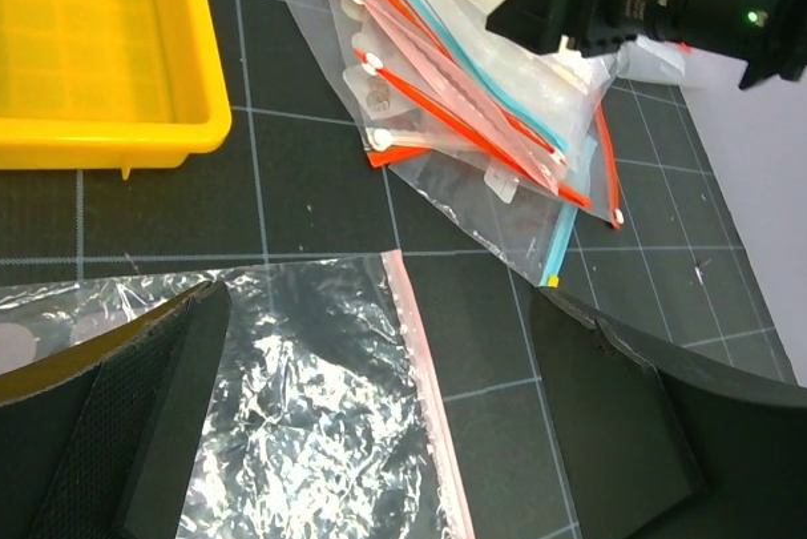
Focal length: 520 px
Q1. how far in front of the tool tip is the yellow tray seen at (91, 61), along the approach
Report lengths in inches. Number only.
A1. 7.9

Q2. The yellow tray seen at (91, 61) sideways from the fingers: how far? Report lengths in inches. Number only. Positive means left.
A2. 7.0

